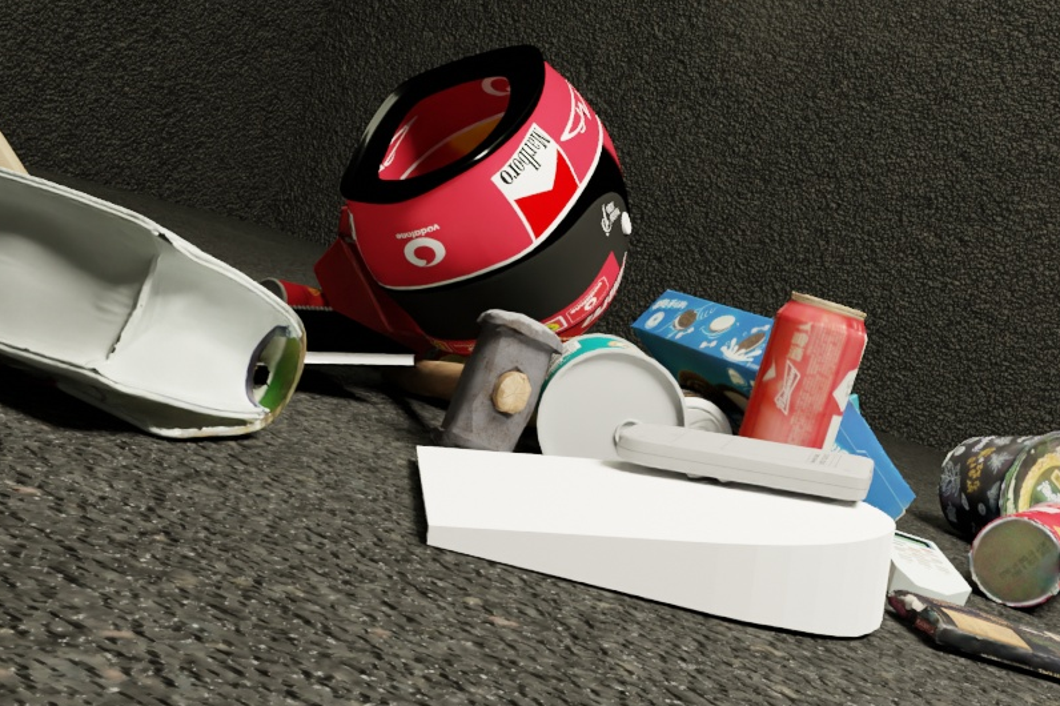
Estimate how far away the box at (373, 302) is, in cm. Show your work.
Edge pixels: (340, 213), (469, 353)
Real size ~ 18.3 cm
Apparent size = sqrt((469 - 340)**2 + (353 - 213)**2) = 190 px
Focal length ~ 1220 px
Distance from the camera = focal length * real size / apparent size = 1220 * 18.3 / 190 = 117.5 cm
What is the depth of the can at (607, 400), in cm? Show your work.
Edge pixels: (539, 399), (683, 399)
Real size ~ 10.3 cm
Apparent size = 683 - 539 = 144 px
Distance from the camera = focal length * real size / apparent size = 1220 * 10.3 / 144 = 87.3 cm
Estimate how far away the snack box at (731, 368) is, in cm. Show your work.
Edge pixels: (636, 319), (914, 494)
Real size ~ 28.8 cm
Apparent size = sqrt((914 - 636)**2 + (494 - 319)**2) = 328 px
Distance from the camera = focal length * real size / apparent size = 1220 * 28.8 / 328 = 107.1 cm
